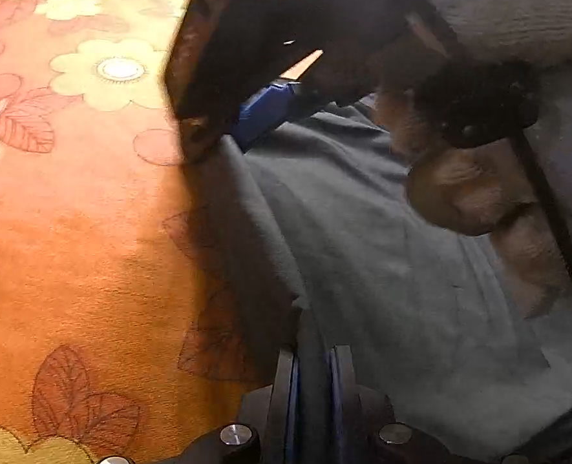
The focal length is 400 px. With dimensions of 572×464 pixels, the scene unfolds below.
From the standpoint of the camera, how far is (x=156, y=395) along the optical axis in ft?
0.409

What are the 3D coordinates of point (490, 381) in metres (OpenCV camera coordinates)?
(0.096, 0.071, 0.160)

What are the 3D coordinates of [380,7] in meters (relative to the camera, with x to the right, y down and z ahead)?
(0.019, -0.047, 0.072)

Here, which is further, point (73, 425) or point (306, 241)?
point (306, 241)

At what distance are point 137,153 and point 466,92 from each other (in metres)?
0.167

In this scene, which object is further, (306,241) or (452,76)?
(306,241)

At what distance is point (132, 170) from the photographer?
7.38 inches

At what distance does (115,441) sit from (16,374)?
42 mm

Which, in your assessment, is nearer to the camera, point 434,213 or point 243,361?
point 434,213

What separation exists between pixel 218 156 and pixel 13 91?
0.150 meters

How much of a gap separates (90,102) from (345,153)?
156 millimetres

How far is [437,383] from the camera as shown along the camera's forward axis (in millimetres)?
153

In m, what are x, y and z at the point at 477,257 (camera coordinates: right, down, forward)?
(0.117, 0.015, 0.222)

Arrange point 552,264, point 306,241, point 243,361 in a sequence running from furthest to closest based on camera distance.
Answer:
point 306,241 > point 243,361 > point 552,264

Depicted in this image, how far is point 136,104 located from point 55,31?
5.09 inches

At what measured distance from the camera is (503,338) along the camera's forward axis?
0.182m

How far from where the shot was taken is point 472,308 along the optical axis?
187 millimetres

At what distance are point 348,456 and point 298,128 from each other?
19.3cm

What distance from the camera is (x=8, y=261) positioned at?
13.2 centimetres

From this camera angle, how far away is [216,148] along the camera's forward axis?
181mm

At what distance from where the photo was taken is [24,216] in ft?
0.484

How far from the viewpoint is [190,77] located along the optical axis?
11.8 centimetres

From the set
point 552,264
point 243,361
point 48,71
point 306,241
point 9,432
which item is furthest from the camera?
point 48,71
